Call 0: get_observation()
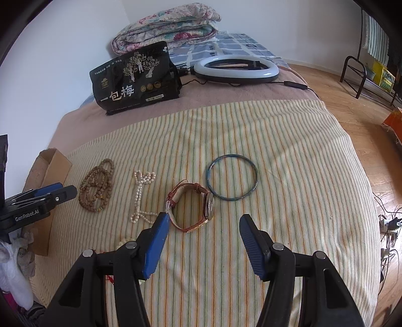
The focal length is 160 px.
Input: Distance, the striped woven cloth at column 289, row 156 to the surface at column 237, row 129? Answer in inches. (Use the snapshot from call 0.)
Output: 3.7
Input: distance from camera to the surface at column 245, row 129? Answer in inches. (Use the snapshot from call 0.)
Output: 9.6
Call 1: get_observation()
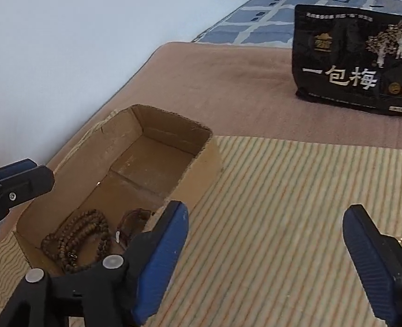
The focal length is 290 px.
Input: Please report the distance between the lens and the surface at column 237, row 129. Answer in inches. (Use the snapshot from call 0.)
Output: 9.6
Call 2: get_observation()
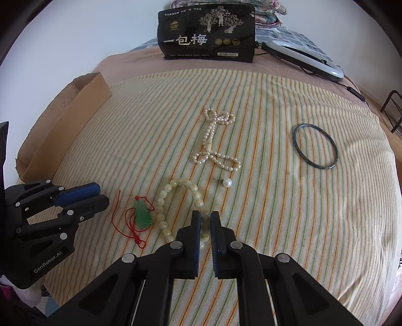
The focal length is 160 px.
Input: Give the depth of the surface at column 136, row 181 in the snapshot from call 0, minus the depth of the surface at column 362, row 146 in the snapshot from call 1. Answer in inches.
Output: -3.9
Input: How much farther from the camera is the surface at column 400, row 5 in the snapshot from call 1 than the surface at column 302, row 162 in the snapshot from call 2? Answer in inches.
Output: 20.0
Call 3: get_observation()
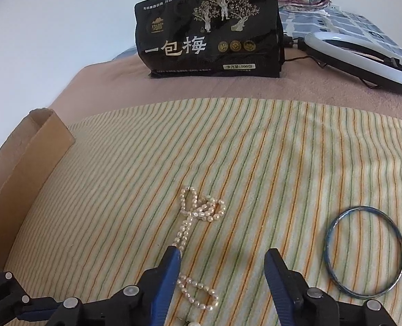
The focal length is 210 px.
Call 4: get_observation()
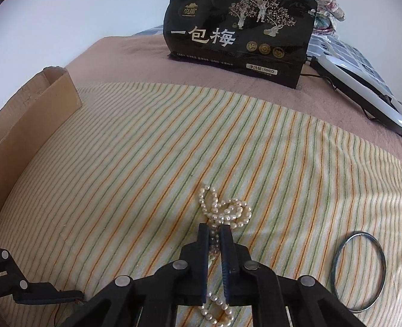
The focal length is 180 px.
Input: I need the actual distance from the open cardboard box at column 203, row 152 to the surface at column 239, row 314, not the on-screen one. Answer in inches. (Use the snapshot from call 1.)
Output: 7.0
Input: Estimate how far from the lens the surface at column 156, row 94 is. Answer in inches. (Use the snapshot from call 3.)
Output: 12.4
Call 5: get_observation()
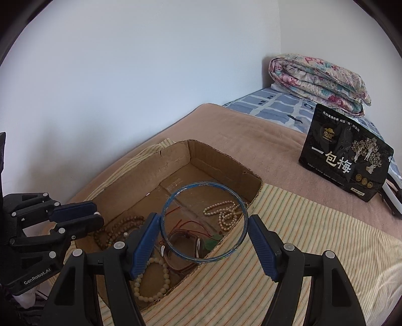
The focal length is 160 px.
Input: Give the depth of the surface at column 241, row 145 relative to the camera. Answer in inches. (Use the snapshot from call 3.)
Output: 7.6
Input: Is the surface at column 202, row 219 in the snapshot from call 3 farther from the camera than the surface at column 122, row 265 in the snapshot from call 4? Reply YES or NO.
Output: YES
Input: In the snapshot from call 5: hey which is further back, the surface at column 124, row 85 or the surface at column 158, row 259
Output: surface at column 124, row 85
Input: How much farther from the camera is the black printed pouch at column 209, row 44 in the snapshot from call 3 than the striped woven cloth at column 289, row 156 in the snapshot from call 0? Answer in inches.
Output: 2.9
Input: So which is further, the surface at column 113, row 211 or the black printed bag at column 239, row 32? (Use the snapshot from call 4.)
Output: black printed bag at column 239, row 32
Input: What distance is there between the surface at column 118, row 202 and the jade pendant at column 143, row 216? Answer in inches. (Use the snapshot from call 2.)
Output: 1.5
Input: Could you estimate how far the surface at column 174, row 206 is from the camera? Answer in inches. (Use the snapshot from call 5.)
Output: 10.0
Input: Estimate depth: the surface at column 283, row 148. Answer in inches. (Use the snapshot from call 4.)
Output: 6.3
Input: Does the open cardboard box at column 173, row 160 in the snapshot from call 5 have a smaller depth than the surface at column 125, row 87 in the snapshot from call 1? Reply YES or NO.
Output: YES
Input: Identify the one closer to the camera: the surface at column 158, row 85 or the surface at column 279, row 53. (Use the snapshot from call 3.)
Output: surface at column 279, row 53
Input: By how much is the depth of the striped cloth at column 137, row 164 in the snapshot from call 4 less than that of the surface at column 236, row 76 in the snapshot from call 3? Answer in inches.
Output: 5.4
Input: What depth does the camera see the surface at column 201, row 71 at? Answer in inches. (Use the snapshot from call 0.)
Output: 13.7
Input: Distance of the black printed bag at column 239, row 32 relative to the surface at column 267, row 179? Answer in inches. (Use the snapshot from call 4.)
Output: 8.8
